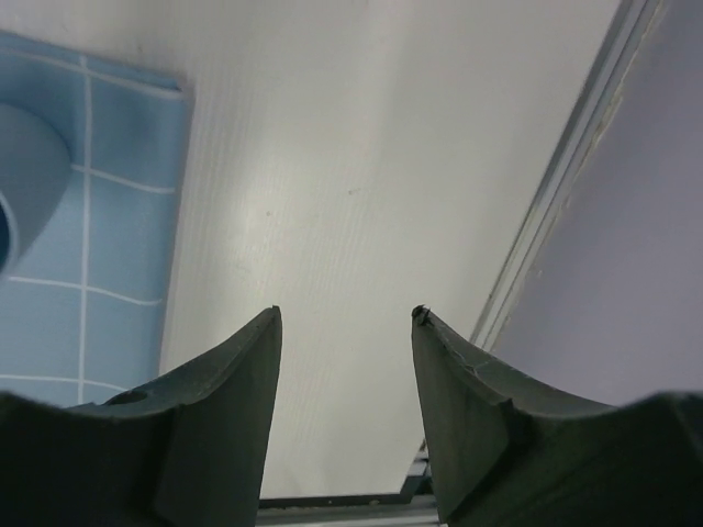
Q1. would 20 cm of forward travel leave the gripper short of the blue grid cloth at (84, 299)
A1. no

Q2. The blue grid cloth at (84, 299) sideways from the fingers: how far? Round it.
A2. Best guess: 7 in left.

